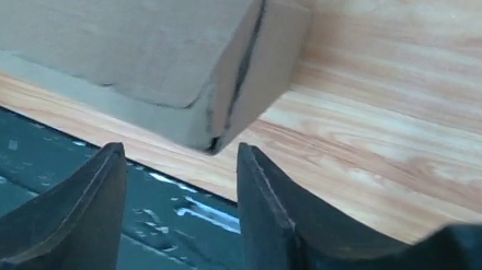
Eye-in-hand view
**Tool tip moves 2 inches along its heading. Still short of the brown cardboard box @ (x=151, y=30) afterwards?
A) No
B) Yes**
A) No

